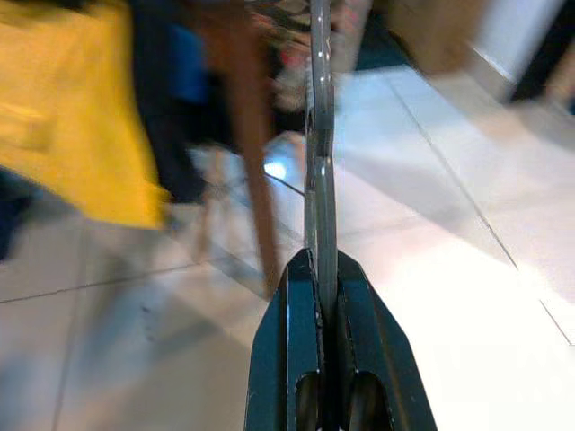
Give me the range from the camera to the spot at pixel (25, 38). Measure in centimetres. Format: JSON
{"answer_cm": 29.3}
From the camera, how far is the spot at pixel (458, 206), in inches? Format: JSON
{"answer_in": 41.4}
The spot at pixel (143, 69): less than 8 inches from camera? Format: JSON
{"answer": false}
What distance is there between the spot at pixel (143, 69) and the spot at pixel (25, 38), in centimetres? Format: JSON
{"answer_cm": 9.3}
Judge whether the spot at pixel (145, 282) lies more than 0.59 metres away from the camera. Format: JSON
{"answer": true}
